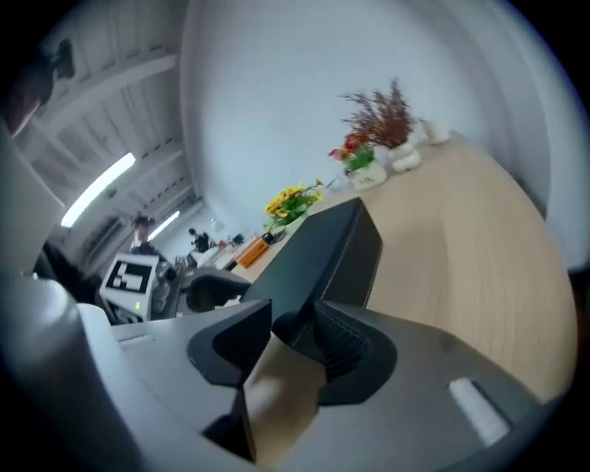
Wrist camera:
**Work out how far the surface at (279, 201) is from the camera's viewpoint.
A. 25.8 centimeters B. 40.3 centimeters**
B.

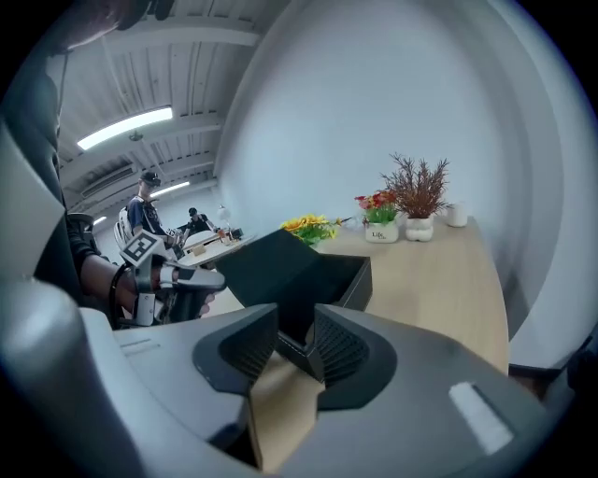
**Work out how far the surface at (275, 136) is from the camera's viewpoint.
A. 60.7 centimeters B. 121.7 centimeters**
B.

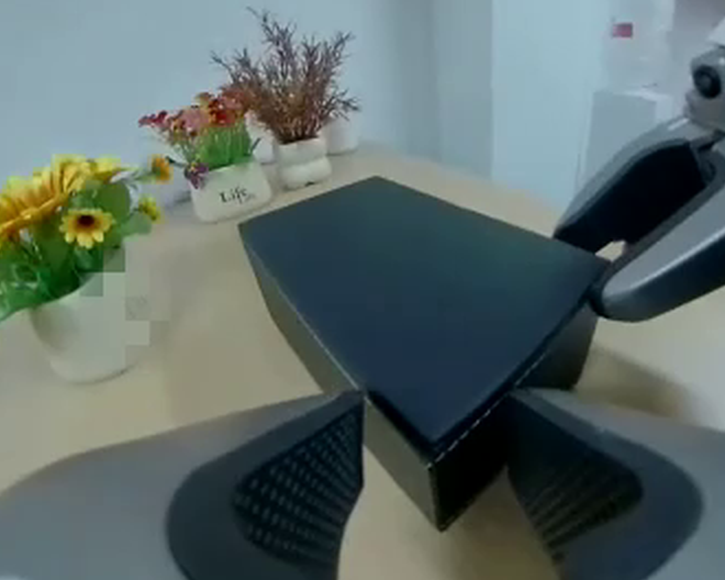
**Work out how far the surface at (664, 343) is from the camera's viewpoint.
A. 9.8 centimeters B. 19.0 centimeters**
B.

